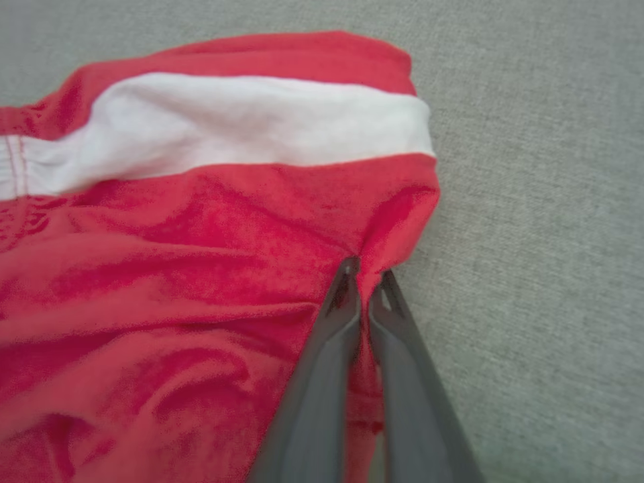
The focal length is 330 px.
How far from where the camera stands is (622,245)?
3.84 inches

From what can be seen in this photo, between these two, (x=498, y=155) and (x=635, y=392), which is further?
(x=498, y=155)

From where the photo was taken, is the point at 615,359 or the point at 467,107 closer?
the point at 615,359

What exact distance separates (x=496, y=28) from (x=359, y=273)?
139mm

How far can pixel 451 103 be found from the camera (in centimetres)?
13.0

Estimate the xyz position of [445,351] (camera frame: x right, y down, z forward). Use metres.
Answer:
(0.038, 0.034, 0.098)

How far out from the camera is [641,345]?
0.087 m

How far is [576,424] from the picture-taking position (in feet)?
0.277

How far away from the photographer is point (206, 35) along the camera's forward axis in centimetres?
17.7

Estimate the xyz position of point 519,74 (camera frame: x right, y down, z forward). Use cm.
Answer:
(8.3, -7.1, 13.1)

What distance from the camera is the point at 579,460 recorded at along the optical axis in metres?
0.081

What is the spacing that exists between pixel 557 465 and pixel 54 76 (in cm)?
28.3

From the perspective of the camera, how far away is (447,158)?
121mm

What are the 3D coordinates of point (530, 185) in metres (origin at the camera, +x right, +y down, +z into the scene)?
(0.074, -0.020, 0.111)

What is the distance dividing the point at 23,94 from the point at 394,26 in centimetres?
20.5

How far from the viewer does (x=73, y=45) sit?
0.199m

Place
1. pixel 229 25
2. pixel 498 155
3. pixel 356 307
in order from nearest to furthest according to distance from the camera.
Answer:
pixel 356 307 < pixel 498 155 < pixel 229 25

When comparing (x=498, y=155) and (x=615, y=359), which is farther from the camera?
(x=498, y=155)

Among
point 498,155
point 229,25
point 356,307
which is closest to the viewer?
point 356,307

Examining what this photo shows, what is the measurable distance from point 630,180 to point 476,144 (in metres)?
0.054

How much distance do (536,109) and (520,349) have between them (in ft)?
0.307

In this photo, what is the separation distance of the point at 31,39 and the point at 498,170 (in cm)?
28.4

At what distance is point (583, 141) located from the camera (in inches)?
4.47
